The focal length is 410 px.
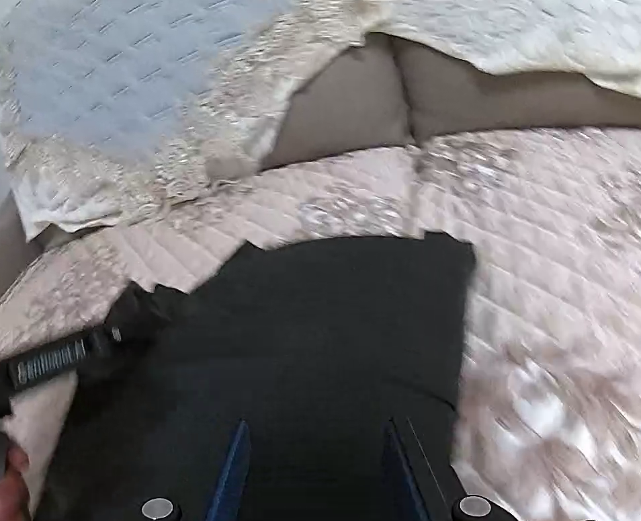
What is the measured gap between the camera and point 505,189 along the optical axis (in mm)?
360

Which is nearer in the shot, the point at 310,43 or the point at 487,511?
the point at 487,511

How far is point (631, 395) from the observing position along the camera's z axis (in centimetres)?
16.0

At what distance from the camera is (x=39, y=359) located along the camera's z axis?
0.141 meters

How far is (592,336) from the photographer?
0.200 m

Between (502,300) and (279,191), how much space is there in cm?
30.6

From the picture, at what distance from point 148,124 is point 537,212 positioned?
0.494m

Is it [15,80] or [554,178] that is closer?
[554,178]

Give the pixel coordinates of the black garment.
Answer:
(317, 345)

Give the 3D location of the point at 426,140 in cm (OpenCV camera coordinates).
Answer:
(13.9, -16.1, 51.9)

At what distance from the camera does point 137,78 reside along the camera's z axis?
20.14 inches

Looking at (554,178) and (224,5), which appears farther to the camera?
(224,5)

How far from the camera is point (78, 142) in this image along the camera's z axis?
573mm

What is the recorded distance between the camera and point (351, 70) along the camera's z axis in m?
0.480

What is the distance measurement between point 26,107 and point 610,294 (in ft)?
2.844

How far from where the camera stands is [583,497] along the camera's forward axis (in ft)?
0.432

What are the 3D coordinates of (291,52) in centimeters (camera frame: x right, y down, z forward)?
(-3.3, -25.7, 46.1)

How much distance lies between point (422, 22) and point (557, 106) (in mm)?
184
